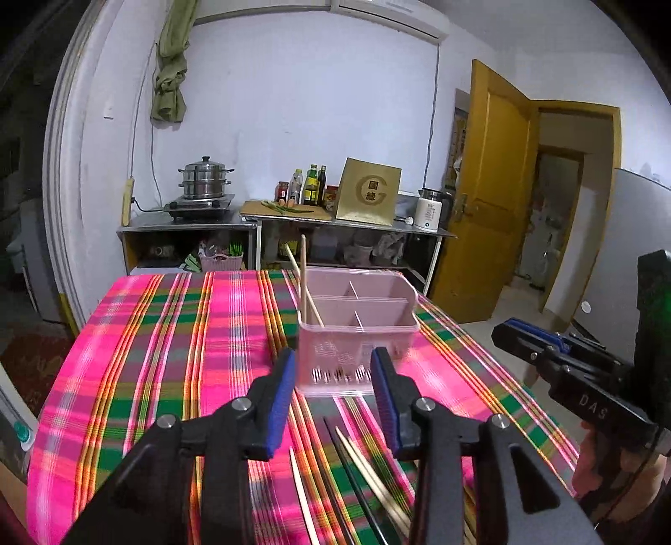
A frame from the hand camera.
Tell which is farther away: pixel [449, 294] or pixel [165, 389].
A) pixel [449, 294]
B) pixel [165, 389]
A
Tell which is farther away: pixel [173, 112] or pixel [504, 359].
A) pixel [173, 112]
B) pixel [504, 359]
B
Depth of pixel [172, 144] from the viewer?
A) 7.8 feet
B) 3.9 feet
B
